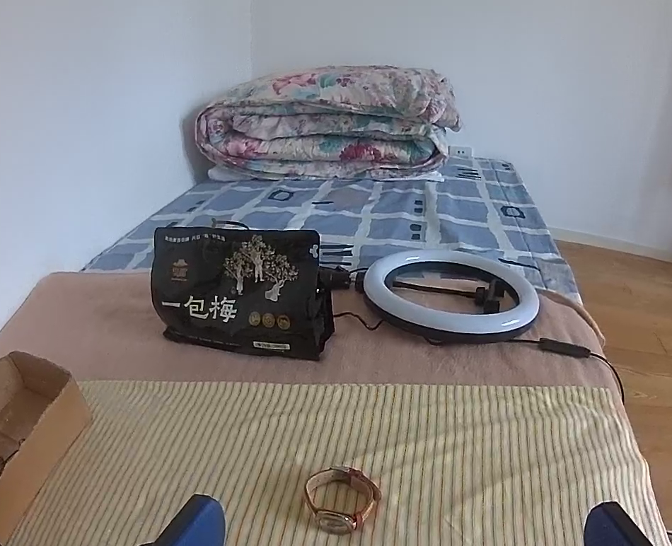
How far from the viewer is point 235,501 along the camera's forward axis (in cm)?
33.8

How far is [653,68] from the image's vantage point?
1.220 m

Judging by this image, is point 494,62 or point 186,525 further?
point 494,62

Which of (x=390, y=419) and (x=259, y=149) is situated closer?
(x=390, y=419)

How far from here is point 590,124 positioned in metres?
1.402

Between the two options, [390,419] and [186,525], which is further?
[390,419]

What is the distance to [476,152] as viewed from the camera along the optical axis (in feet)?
5.157

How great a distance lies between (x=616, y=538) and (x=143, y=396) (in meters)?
0.502

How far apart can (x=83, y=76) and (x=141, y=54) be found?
8.98 inches

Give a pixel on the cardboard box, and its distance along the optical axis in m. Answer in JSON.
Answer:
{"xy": [44, 426], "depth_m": 0.357}

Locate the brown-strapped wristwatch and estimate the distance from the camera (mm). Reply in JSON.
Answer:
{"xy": [342, 502], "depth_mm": 333}

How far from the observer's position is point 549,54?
1.331m

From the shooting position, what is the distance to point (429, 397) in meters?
0.439

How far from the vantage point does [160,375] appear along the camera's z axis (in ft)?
1.645

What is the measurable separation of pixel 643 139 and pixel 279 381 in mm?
1668

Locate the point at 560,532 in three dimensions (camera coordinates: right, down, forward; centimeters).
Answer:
(18.6, 21.1, 28.0)

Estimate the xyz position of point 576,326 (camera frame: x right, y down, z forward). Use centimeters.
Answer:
(34.5, 6.5, 55.6)

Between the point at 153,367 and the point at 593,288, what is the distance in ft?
4.497

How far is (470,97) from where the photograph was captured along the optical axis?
1485 millimetres
